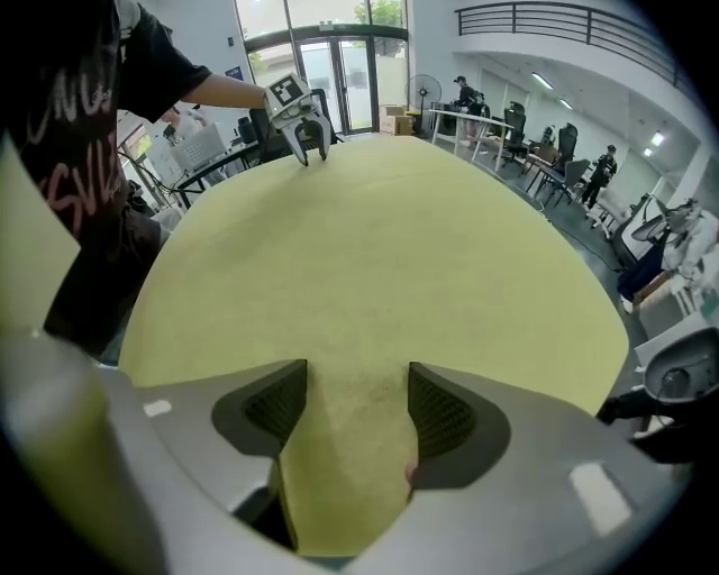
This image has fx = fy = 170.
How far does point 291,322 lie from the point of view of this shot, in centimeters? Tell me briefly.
Point 291,322 has a depth from the camera of 13.0cm.
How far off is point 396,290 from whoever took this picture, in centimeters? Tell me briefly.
The z-distance from the camera to point 396,290 is 13.8cm.
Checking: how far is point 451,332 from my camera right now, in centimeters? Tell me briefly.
Point 451,332 appears at a camera distance of 11.2cm.
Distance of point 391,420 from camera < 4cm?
No
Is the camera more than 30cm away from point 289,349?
No
